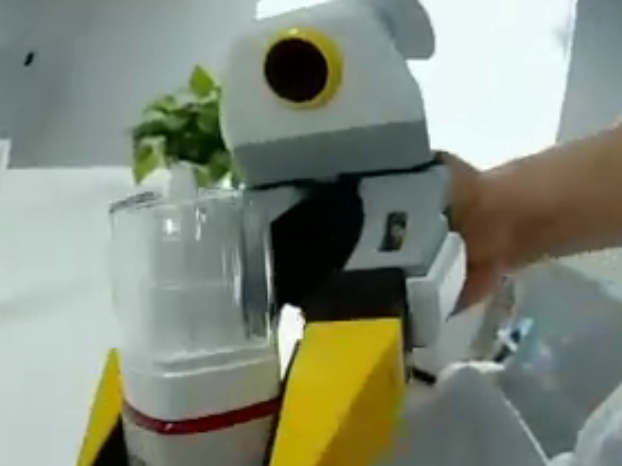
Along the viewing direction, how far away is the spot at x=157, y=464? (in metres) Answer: 0.069m
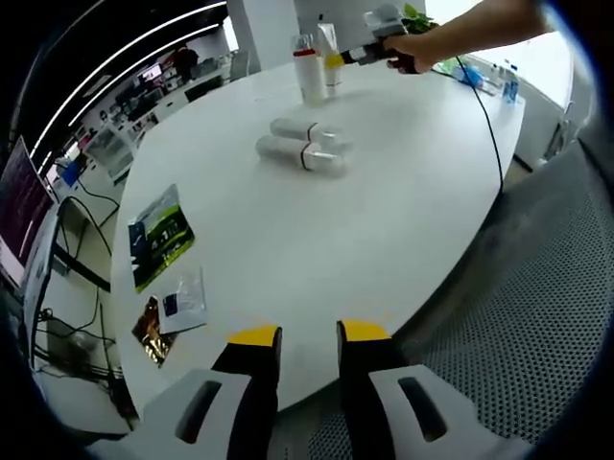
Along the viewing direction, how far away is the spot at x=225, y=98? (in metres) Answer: 0.583m
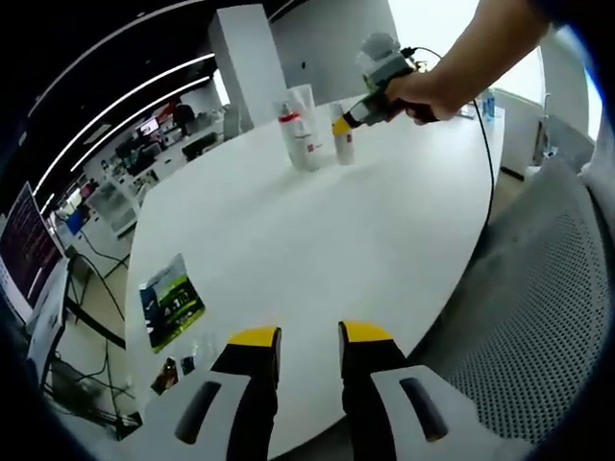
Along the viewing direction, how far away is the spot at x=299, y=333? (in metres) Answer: 0.183m
